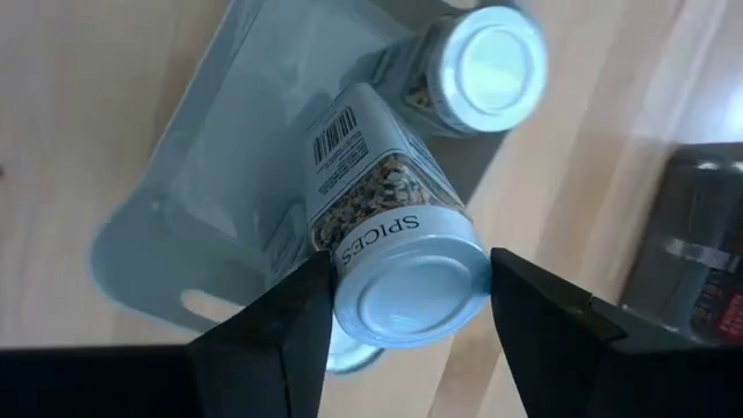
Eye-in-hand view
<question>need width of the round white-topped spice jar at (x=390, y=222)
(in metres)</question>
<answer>0.044 m.</answer>
